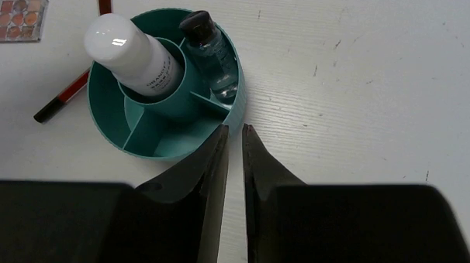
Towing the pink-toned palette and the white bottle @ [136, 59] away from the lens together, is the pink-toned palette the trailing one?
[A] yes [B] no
B

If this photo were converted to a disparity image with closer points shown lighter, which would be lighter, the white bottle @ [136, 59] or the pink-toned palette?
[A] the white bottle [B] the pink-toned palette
A

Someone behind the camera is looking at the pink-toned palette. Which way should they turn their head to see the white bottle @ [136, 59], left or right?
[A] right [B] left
A

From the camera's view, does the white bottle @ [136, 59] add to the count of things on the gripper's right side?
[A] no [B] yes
A

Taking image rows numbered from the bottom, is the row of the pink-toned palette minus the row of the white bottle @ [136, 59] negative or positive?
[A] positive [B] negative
A

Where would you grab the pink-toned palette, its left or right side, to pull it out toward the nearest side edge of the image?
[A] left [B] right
A

